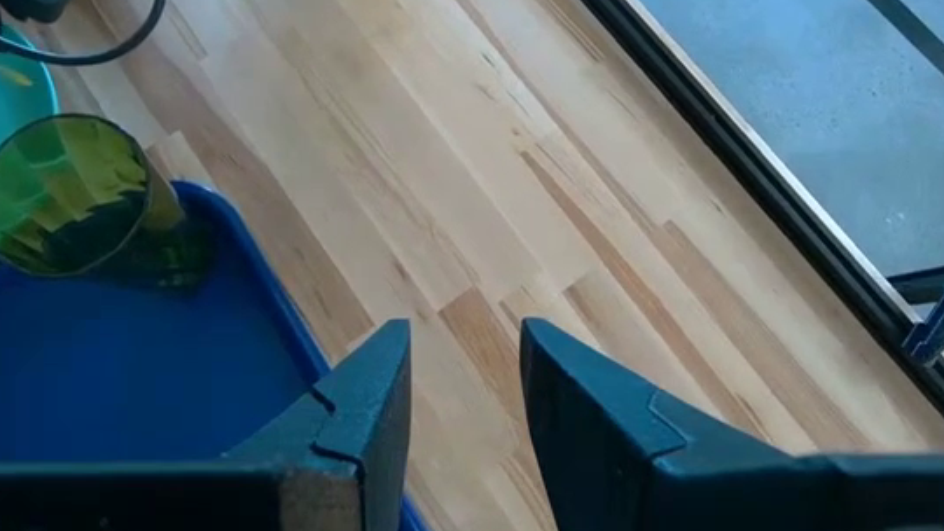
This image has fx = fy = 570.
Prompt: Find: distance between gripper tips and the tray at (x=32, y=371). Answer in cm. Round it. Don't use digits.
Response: forty-four centimetres

